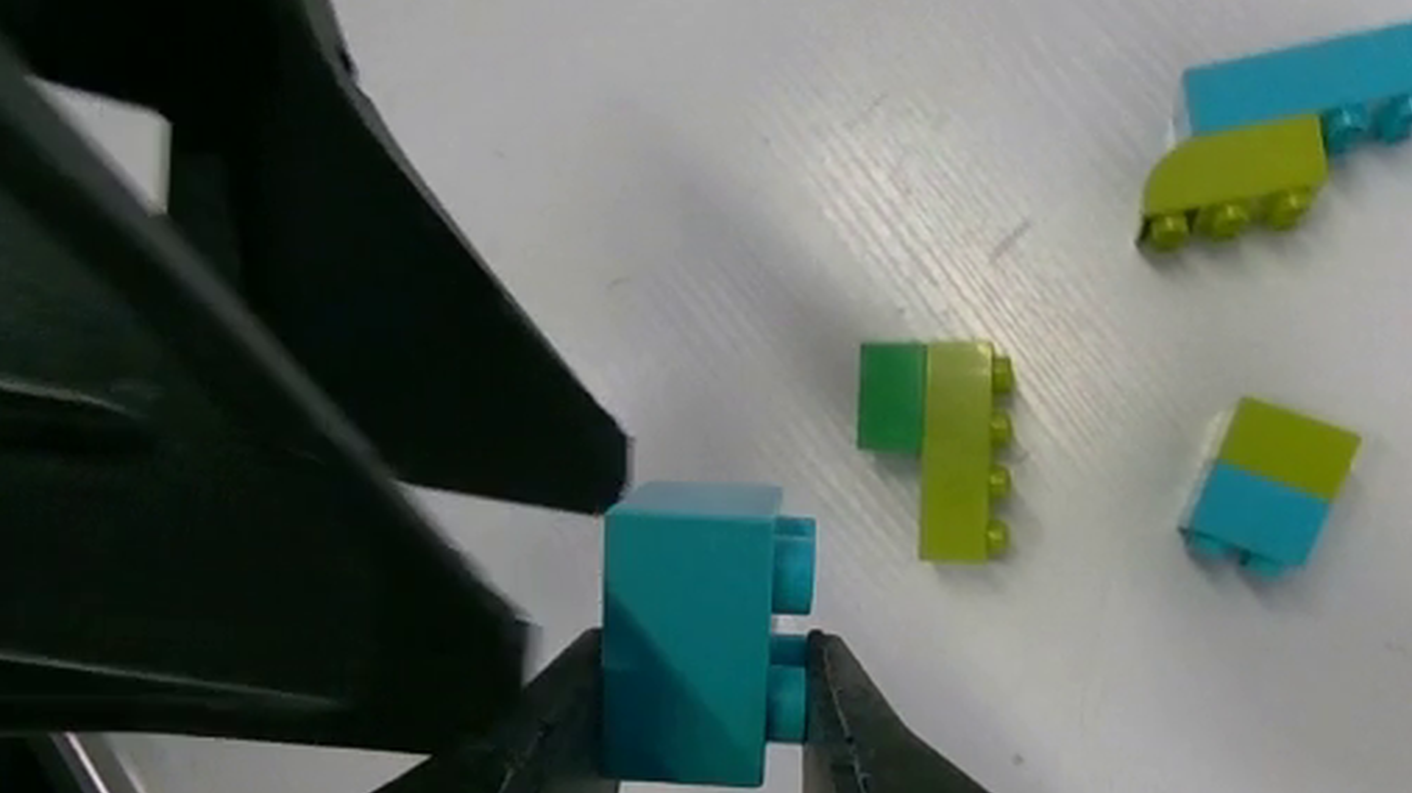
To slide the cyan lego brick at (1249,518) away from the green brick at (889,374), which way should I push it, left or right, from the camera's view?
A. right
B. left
A.

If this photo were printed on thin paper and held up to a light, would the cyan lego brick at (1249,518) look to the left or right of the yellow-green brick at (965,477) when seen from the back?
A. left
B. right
A.

